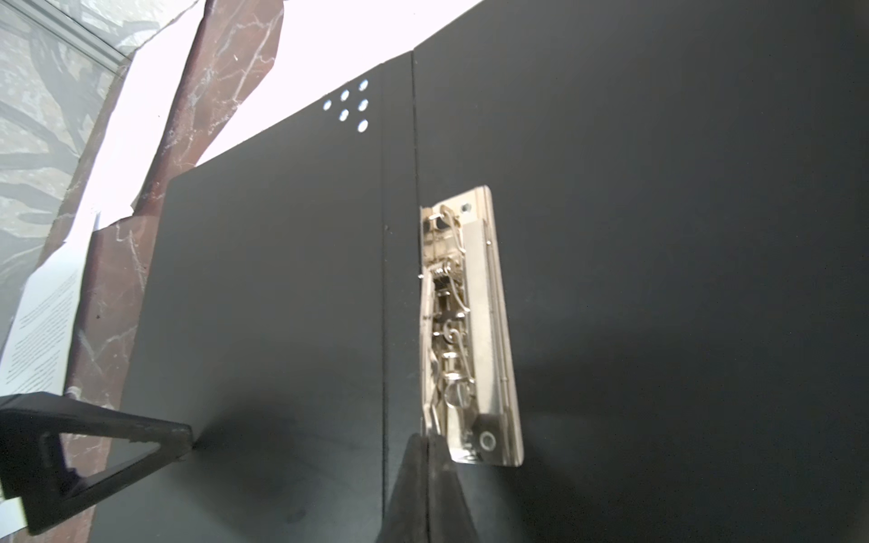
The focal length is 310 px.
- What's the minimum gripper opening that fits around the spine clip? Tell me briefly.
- 36 mm or so.
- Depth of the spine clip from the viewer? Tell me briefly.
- 119 mm from the camera.
